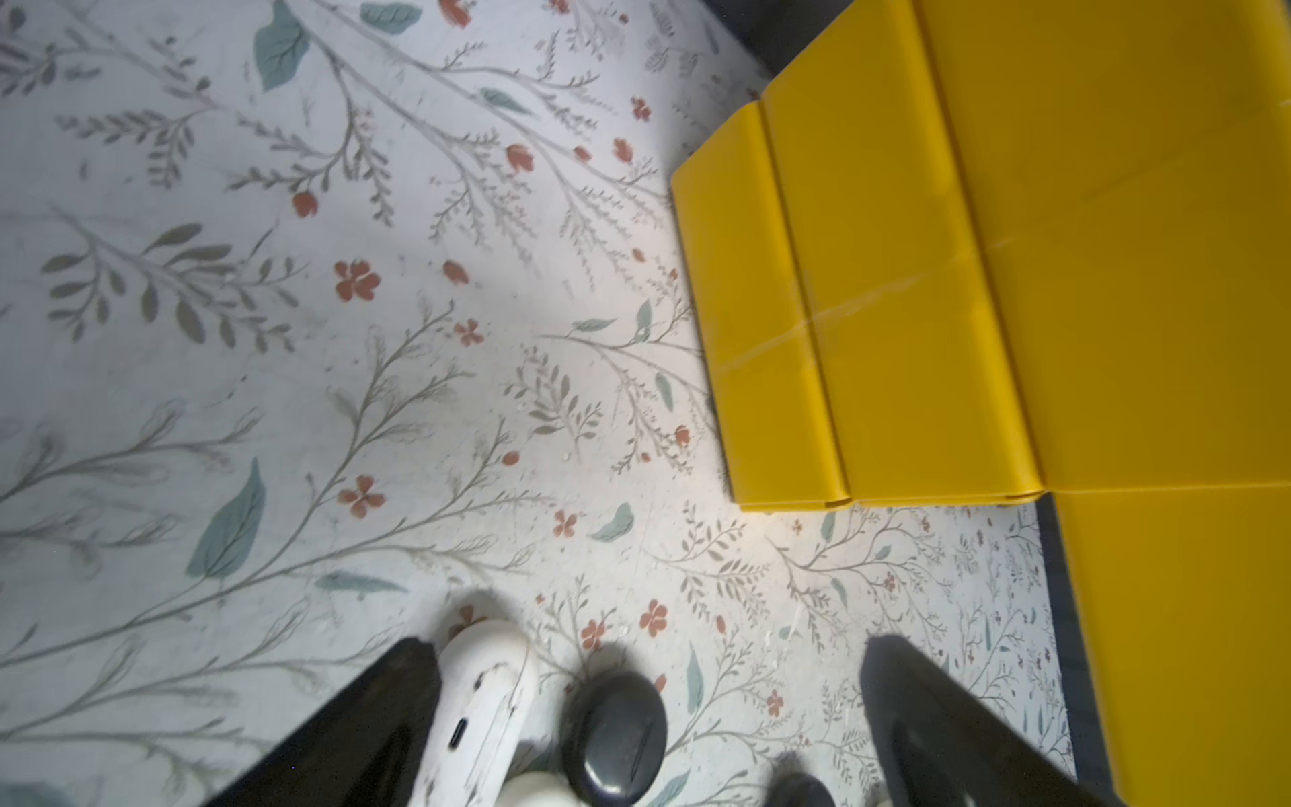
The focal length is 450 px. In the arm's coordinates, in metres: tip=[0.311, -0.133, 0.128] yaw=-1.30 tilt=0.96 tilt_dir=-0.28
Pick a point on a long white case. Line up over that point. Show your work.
Long white case: at (482, 706)
Where the gripper would land: (476, 610)
Error right in the picture: about -0.001 m
Error up in the picture: about -0.028 m
Picture right, in the arm's axes = (cos(yaw), sin(yaw)) = (cos(-1.30), sin(-1.30)) = (0.267, -0.964)
Picture up, in the arm's axes = (-sin(yaw), cos(yaw)) = (0.964, 0.267)
Move = error right * picture right + error up * picture up = -0.001 * (0.267, -0.964) + (-0.028) * (0.964, 0.267) = (-0.027, -0.007) m
Goal = tip + move = (0.311, -0.133) + (-0.027, -0.007) = (0.284, -0.140) m
Length of the move = sqrt((-0.027)^2 + (-0.007)^2) = 0.028 m
Lined up before moving (within 0.02 m)? 0.028 >= 0.02, so no
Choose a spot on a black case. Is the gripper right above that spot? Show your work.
Black case: at (615, 733)
Where the gripper would land: (476, 610)
Error right in the picture: about 0.057 m
Error up in the picture: about -0.047 m
Picture right, in the arm's axes = (cos(yaw), sin(yaw)) = (cos(-1.30), sin(-1.30)) = (0.267, -0.964)
Picture up, in the arm's axes = (-sin(yaw), cos(yaw)) = (0.964, 0.267)
Move = error right * picture right + error up * picture up = 0.057 * (0.267, -0.964) + (-0.047) * (0.964, 0.267) = (-0.030, -0.067) m
Goal = tip + move = (0.311, -0.133) + (-0.030, -0.067) = (0.281, -0.200) m
Length of the move = sqrt((-0.030)^2 + (-0.067)^2) = 0.073 m
Lined up (within 0.02 m)? 0.073 >= 0.02, so no
